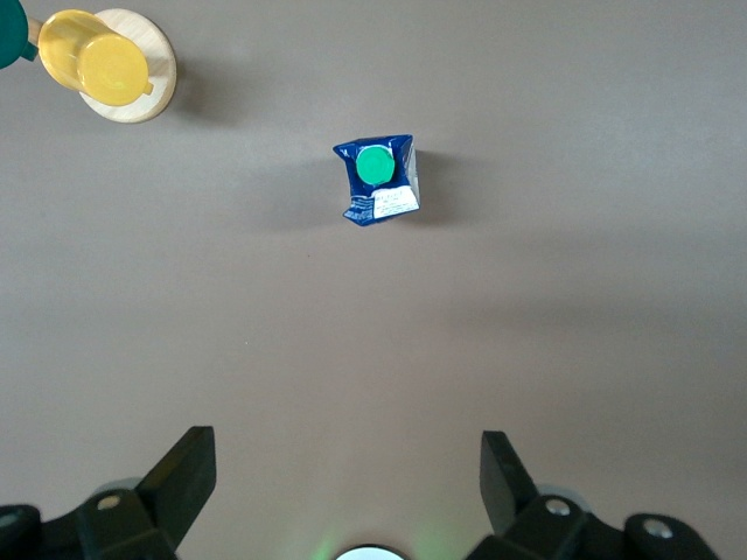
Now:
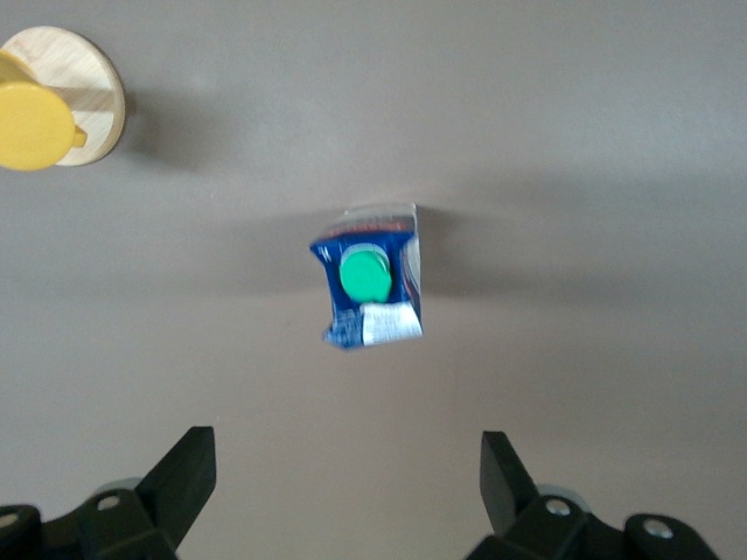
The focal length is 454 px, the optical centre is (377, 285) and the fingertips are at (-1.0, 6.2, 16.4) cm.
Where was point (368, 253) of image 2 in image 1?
[377, 148]
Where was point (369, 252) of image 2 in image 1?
[378, 147]
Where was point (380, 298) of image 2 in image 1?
[386, 180]
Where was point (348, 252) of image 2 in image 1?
[362, 150]
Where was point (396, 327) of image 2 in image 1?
[399, 205]
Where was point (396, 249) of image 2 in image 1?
[398, 147]
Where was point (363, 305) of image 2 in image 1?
[374, 190]
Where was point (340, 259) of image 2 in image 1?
[356, 155]
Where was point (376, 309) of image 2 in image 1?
[384, 193]
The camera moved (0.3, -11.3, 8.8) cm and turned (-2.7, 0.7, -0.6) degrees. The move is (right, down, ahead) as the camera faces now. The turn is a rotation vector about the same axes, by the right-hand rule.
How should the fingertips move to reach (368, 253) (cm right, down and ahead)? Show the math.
In image 1: (377, 148)
Lens distortion: small
Corrected for the turn = (377, 148) rotated by (2.7, -0.7, 0.6) degrees = (373, 124)
Parallax in y = 124 - 253 = -129 px
Pixels from centre = 124 - 285 = -161 px
Depth = (focal length * move down - pixels from centre * move ahead) / parallax = (454 * (-11.3) - (-161) * 8.8) / (-129) = (-5130.2 - (-1416.8)) / (-129) = -3713.4 / (-129) = 28.8 cm
Right of the camera = (x - centre x) * depth / focal length = (368 - 377) * 28.8 / 454 = -0.6 cm
Down from the camera = (y - centre y) * depth / focal length = (253 - 285) * 28.8 / 454 = -2.0 cm
Offset = (right, down, depth) - fingertips = (-0.6, -2.0, 28.8) - (-1.0, 6.2, 16.4) = (0.4, -8.2, 12.4) cm
Would closing now pinch that exact spot? no
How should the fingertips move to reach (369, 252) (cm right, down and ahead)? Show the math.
In image 1: (378, 147)
Lens distortion: small
Corrected for the turn = (378, 147) rotated by (2.7, -0.7, 0.6) degrees = (374, 123)
Parallax in y = 123 - 252 = -129 px
Pixels from centre = 123 - 285 = -162 px
Depth = (focal length * move down - pixels from centre * move ahead) / parallax = (454 * (-11.3) - (-162) * 8.8) / (-129) = (-5130.2 - (-1425.6)) / (-129) = -3704.6 / (-129) = 28.7 cm
Right of the camera = (x - centre x) * depth / focal length = (369 - 377) * 28.7 / 454 = -0.5 cm
Down from the camera = (y - centre y) * depth / focal length = (252 - 285) * 28.7 / 454 = -2.1 cm
Offset = (right, down, depth) - fingertips = (-0.5, -2.1, 28.7) - (-1.0, 6.2, 16.4) = (0.5, -8.3, 12.3) cm
Would closing now pinch that exact spot? no
